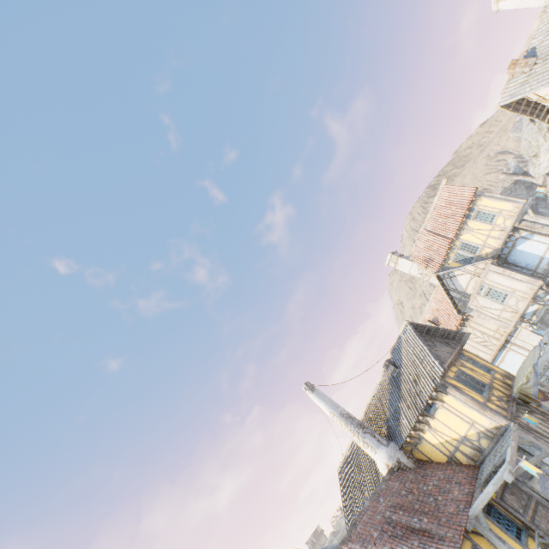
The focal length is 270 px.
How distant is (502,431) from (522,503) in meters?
2.64

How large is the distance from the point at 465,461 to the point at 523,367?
5.84 meters

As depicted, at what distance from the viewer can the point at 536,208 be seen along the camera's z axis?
153ft

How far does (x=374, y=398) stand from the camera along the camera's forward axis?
736 inches

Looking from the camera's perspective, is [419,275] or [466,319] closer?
[466,319]

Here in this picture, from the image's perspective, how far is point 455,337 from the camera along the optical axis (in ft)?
58.6

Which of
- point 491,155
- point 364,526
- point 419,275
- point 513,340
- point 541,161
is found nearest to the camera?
point 364,526

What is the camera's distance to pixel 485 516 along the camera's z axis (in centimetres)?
1091

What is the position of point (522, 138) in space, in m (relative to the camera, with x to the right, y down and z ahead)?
(44.08, -24.13, 48.72)

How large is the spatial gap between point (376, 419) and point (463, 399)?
6.35 m

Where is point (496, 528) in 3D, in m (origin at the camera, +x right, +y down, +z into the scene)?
(8.55, 9.80, 10.58)

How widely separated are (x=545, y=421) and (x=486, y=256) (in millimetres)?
11909

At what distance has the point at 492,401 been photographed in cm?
1288

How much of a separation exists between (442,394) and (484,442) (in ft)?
7.96

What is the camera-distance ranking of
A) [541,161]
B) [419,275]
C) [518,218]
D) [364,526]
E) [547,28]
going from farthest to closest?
1. [541,161]
2. [419,275]
3. [518,218]
4. [547,28]
5. [364,526]

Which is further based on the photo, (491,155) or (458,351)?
(491,155)

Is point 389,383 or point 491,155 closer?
point 389,383

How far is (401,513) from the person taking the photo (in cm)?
1122

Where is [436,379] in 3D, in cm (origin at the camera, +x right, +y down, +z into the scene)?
(778, 505, 1320)

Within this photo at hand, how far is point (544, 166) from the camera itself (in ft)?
148

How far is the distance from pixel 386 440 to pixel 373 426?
257 cm

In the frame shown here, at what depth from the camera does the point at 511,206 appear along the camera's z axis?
19344mm

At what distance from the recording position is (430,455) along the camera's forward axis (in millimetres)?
14078
